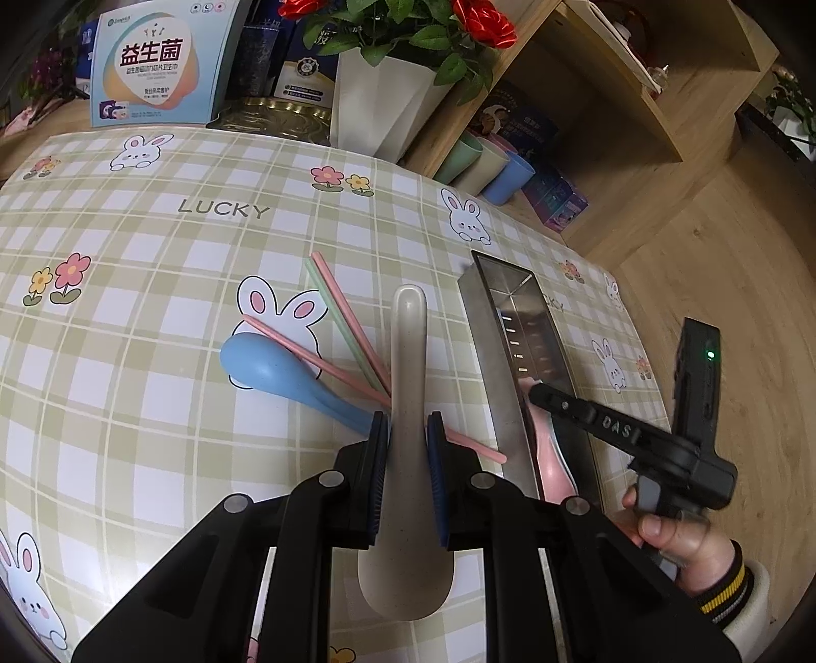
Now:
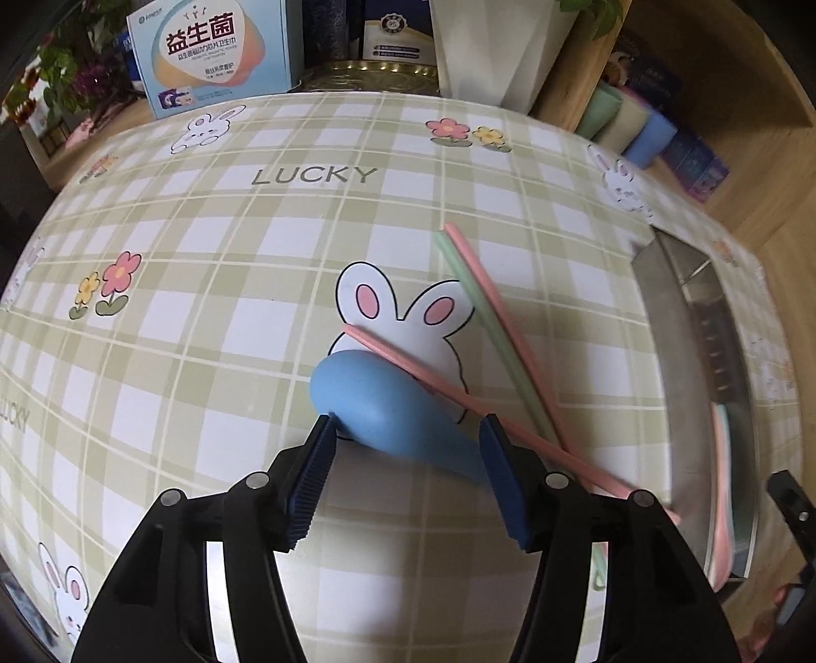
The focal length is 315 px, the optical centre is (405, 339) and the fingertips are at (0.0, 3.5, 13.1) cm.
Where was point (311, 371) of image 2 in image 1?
[221, 345]
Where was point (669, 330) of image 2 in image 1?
[483, 327]
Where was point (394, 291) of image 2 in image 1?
[275, 296]
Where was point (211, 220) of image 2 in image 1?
[148, 237]
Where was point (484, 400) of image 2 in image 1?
[334, 366]
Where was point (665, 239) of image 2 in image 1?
[485, 262]
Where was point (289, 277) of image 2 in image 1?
[206, 284]
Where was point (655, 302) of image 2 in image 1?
[473, 307]
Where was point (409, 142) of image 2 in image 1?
[296, 186]
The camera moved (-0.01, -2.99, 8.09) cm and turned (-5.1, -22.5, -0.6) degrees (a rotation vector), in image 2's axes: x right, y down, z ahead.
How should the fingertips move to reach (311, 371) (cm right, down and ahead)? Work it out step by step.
Match in image 1: (221, 345)
Lens distortion: noticeable, but triangulation still works here
Corrected for the turn = (221, 345) rotated by (5.1, 22.5, 0.6) degrees = (362, 317)
Shift in y = 317 - 371 = -54 px
Pixels from centre = 317 - 339 = -22 px
Depth = (focal length * move down - pixels from centre * move ahead) / shift = (315 * (-2.99) - (-22) * 8.09) / (-54) = (-941.85 - (-177.98)) / (-54) = -763.87 / (-54) = 14.1 cm
Right of the camera ~ -4.4 cm
Down from the camera ~ 1.5 cm
Offset = (right, down, depth) - fingertips = (-4.4, 1.5, 14.1) - (0.0, 3.5, 13.1) = (-4.4, -2.0, 1.0) cm
Between the fingers? no
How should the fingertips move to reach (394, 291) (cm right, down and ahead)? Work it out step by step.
Match in image 1: (275, 296)
Lens distortion: too large to triangulate
Depth ~ 16.3 cm
Right of the camera = (x - centre x) * depth / focal length = (394 - 405) * 16.3 / 315 = -0.6 cm
Down from the camera = (y - centre y) * depth / focal length = (291 - 339) * 16.3 / 315 = -2.5 cm
Offset = (right, down, depth) - fingertips = (-0.6, -2.5, 16.3) - (0.0, 3.5, 13.1) = (-0.6, -6.0, 3.2) cm
Between the fingers? no
